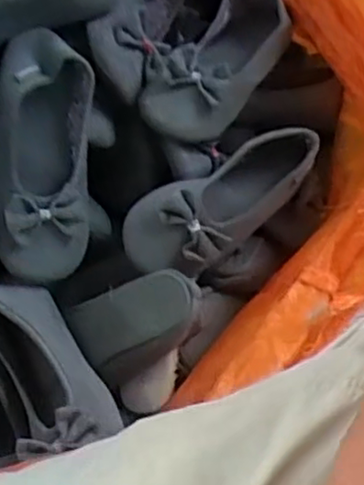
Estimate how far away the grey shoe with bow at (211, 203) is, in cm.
68.1
